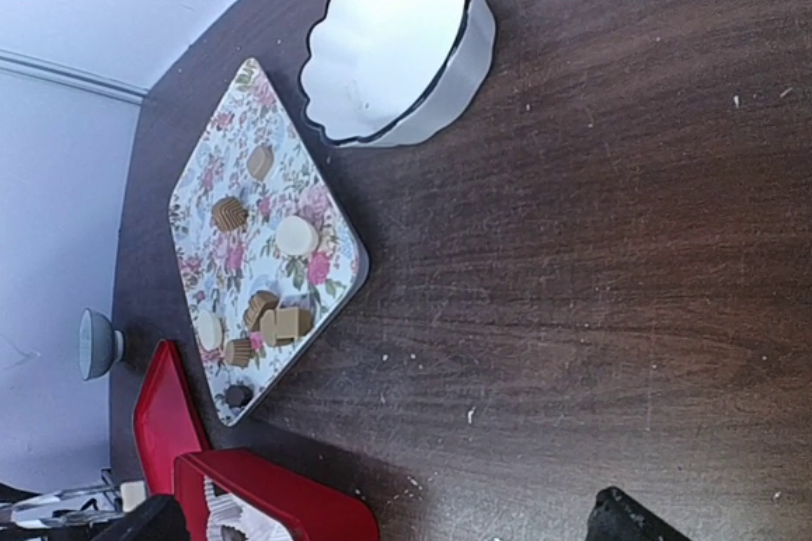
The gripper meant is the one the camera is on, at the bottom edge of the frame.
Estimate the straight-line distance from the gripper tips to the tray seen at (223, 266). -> ~37.2 centimeters.
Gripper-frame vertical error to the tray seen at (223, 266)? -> Down 8.1 centimeters.
